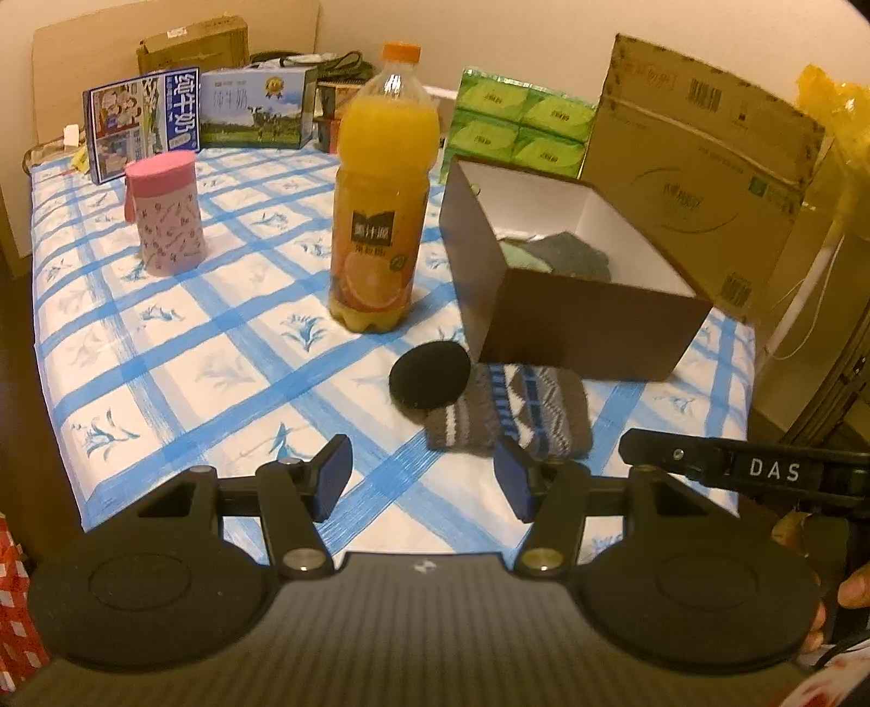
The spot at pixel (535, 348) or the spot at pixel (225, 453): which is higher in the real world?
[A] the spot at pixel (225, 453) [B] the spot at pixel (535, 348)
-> B
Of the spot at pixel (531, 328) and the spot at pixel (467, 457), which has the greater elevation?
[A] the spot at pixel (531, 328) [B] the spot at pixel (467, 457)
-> A
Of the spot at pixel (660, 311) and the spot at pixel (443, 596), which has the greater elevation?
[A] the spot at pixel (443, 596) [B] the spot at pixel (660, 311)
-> A
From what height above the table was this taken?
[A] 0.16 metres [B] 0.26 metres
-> B
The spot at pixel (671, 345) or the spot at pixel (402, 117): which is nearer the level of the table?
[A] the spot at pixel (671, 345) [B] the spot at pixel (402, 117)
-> A
